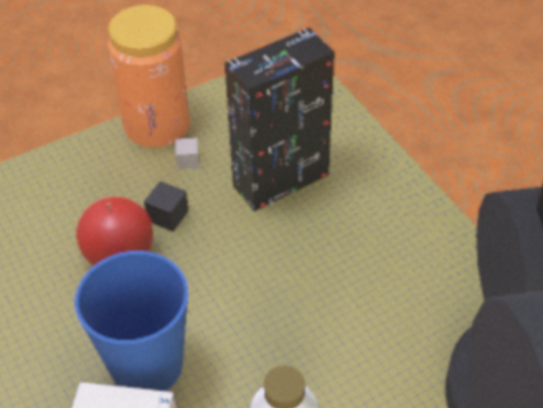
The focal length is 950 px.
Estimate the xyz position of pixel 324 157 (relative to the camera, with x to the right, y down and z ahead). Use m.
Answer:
(0.053, -0.047, 0.951)

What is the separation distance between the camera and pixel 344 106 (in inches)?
41.09

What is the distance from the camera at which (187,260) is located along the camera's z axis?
90.8 cm

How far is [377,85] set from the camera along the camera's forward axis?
2.196m

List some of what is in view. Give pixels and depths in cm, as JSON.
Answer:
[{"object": "jar", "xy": [149, 75], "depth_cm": 92.3}, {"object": "block", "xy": [187, 154], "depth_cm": 96.9}, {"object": "box", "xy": [279, 116], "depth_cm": 86.8}]

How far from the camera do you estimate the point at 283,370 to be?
2.246ft

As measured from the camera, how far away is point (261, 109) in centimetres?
84.7

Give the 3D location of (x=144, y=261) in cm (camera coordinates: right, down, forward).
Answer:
(-10.5, 4.8, 78.6)

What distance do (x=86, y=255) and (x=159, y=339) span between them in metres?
0.166

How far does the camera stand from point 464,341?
80.2 centimetres

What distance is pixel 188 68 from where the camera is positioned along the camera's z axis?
7.354 ft

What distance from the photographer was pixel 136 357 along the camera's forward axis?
745mm
